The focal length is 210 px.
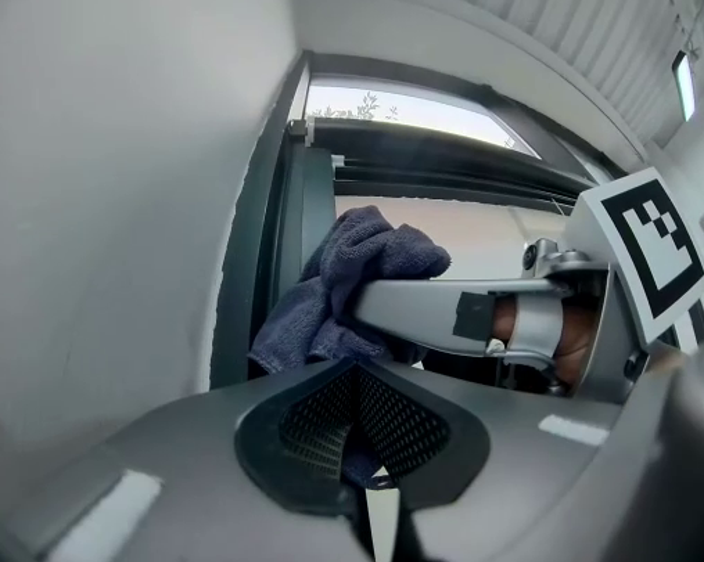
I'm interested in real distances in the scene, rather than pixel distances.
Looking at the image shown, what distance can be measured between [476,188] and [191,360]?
0.394m

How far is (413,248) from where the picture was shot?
10.0cm

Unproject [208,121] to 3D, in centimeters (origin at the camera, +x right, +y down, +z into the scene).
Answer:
(-10.7, -11.6, 11.1)

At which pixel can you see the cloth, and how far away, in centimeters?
[358, 258], 10.1 centimeters

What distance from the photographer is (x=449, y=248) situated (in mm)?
300

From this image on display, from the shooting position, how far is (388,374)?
9.1cm

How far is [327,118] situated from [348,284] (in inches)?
9.81

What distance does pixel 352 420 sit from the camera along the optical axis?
0.345ft

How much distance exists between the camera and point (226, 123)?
0.139 metres

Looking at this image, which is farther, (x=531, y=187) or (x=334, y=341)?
(x=531, y=187)

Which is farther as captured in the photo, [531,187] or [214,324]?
[531,187]

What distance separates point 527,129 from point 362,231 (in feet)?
3.515

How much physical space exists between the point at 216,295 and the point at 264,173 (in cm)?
13.6

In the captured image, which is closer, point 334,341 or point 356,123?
point 334,341

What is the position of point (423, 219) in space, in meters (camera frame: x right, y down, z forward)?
(0.115, -0.098, 0.318)

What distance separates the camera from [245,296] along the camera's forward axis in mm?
139

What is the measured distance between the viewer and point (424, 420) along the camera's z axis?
66 millimetres

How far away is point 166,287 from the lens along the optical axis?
91 millimetres
